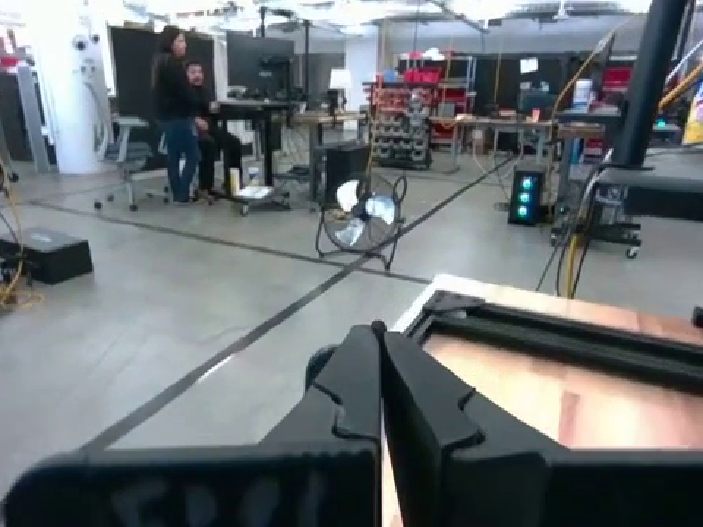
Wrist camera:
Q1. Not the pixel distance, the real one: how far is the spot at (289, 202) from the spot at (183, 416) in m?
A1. 2.91m

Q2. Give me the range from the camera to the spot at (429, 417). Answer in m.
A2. 0.07m

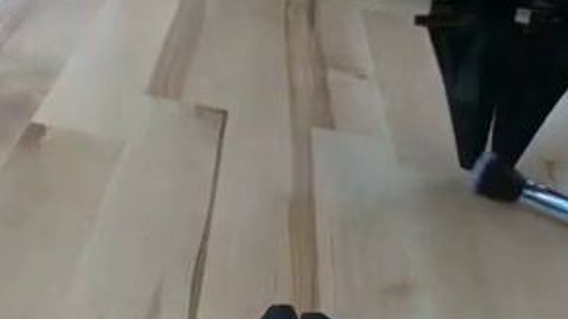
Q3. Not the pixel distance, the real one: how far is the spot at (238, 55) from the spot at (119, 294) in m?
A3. 0.21m

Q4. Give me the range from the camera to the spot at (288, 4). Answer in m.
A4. 0.47m

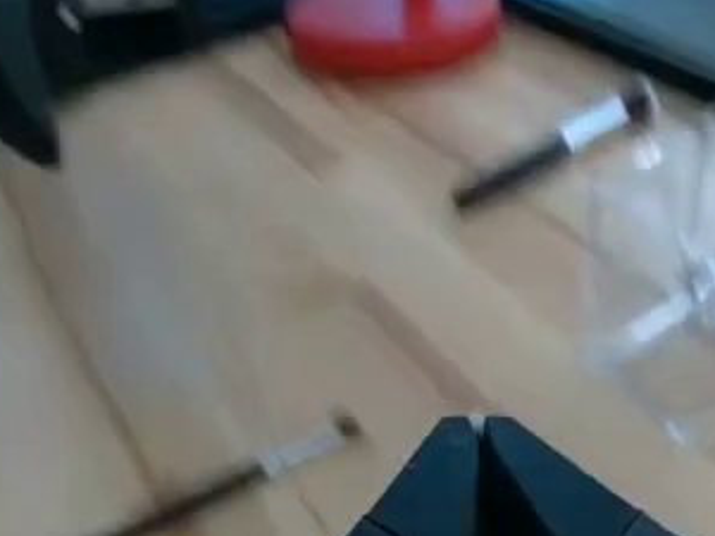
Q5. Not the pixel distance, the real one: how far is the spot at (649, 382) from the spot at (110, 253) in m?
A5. 0.26m

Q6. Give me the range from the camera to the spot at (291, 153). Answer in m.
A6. 0.45m

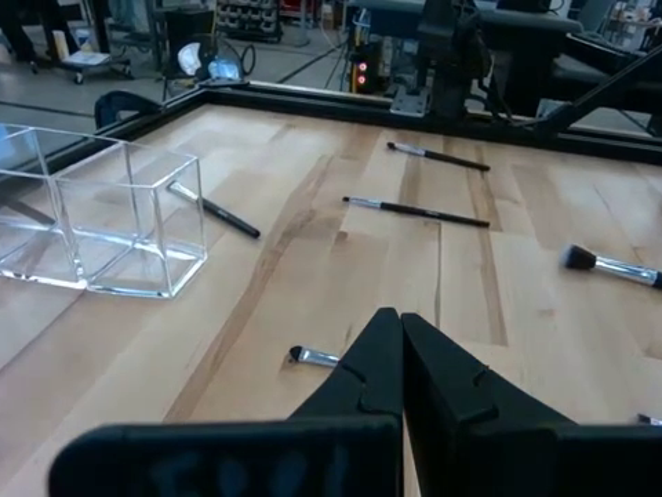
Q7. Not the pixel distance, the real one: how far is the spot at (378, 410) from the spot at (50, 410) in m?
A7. 0.22m

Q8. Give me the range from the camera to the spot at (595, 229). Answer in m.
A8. 0.41m

